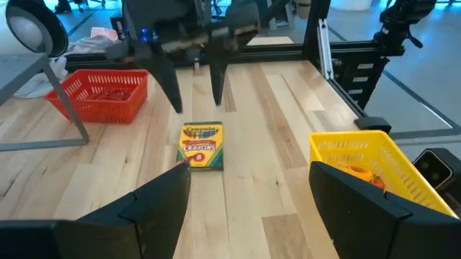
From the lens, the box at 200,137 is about 39 centimetres away.
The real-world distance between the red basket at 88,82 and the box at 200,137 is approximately 29 centimetres.
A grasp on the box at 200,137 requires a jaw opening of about 7 centimetres.
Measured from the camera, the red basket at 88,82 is 49 centimetres away.
